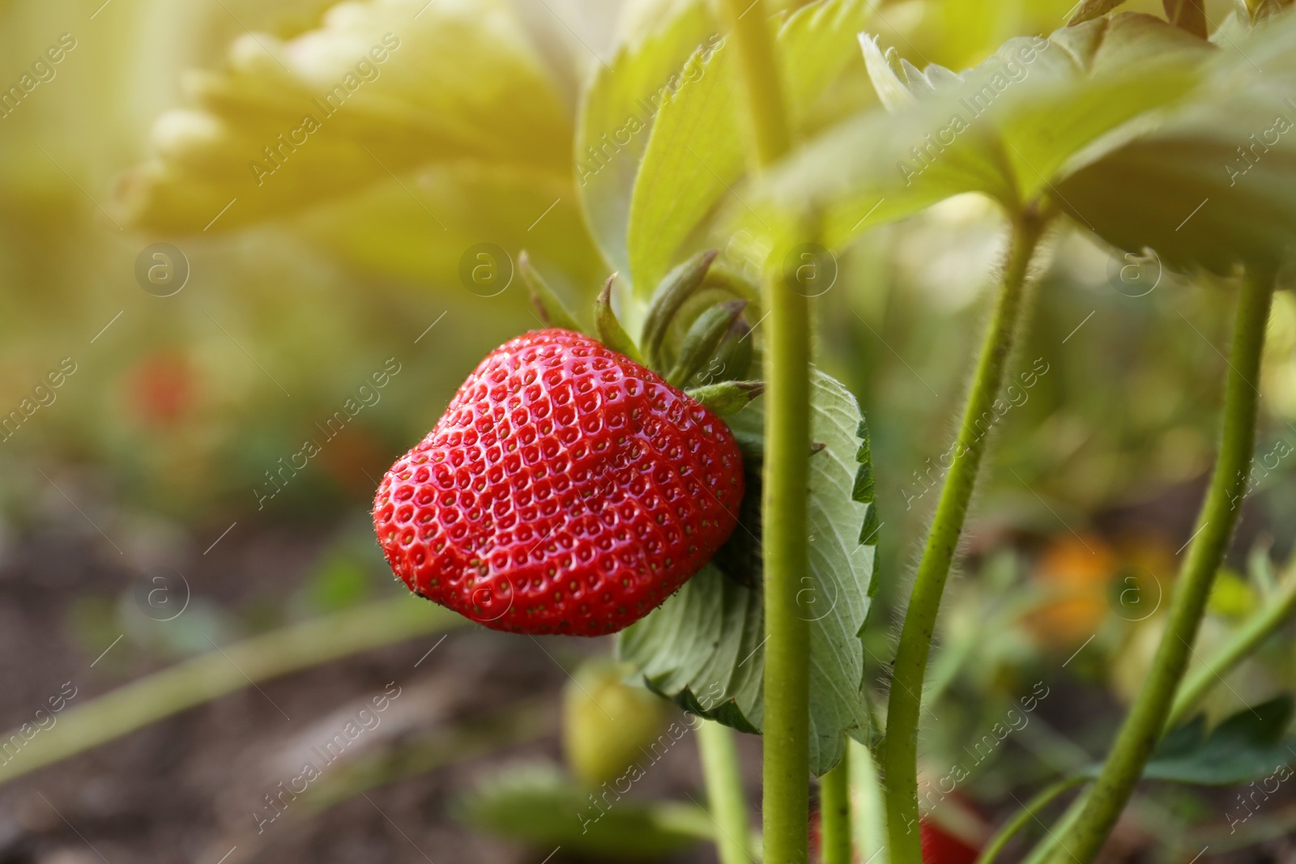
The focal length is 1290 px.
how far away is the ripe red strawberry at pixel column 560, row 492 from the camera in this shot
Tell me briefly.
About 134 millimeters.
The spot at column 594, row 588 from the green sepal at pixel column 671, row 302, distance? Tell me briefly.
roughly 33 millimeters
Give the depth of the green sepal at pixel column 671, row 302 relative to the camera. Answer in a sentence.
The green sepal at pixel column 671, row 302 sits about 141 millimeters away.
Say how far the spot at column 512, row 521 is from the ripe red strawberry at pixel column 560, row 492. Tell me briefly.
Somewhere around 6 millimeters.
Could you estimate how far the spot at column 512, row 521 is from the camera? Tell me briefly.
Maybe 133 millimeters.
